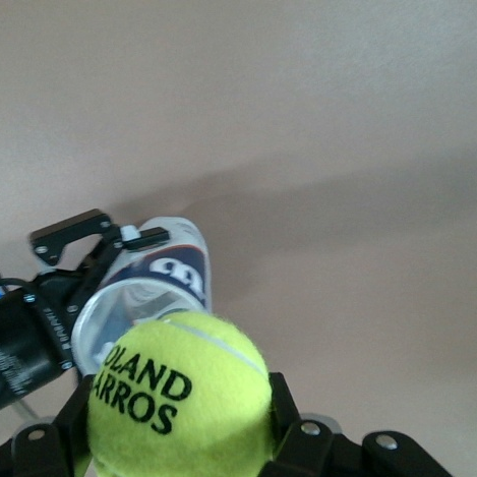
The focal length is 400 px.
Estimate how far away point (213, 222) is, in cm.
45.0
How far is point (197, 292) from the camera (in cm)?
26.6
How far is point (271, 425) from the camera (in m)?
0.124
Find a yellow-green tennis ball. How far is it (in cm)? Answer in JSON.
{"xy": [179, 407], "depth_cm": 11.3}
